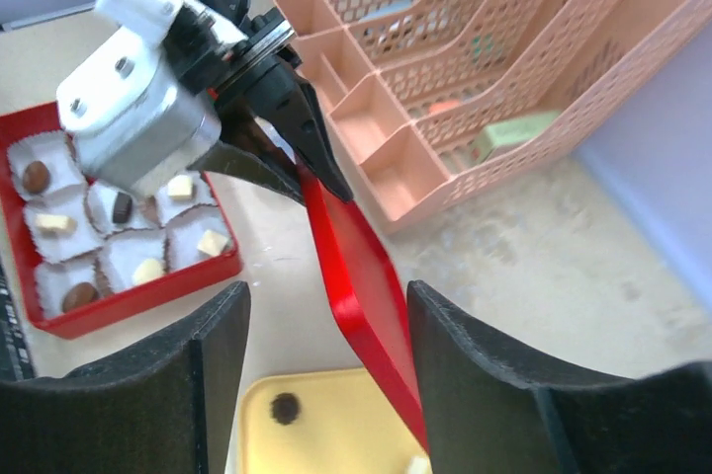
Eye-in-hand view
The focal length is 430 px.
forward distance from fingertips along the tool axis to the yellow tray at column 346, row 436 ... 3.3 cm
left/right shift for the brown chocolate at column 84, row 295 ... left: 24.8 cm
the yellow tray side relative to gripper (left/right) ... right
remaining stroke from the gripper tips to the brown chocolate at column 84, row 295 ... 14.6 cm
